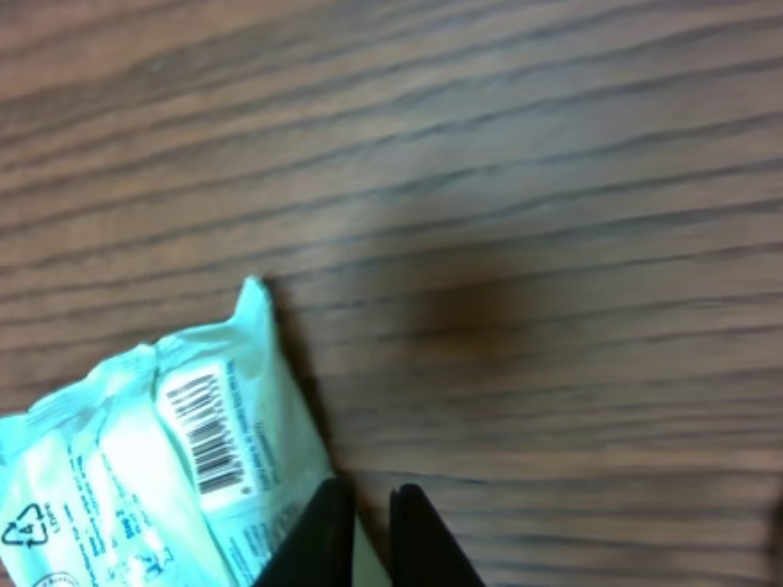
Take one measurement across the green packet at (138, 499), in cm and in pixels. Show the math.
Physical span ≈ 7.8 cm
Edge pixels: (8, 570), (306, 409)
Apparent span = √((306 - 8)² + (570 - 409)²) = 339 px
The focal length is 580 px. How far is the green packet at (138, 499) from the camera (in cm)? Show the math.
Distance = focal length · physical span / apparent span = 580 · 7.8 / 339 = 13.3 cm
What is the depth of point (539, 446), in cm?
13.5
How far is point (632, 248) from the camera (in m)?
0.129
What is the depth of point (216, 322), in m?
0.143
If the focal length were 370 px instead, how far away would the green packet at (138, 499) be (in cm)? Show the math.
Distance = focal length · physical span / apparent span = 370 · 7.8 / 339 = 8.5 cm
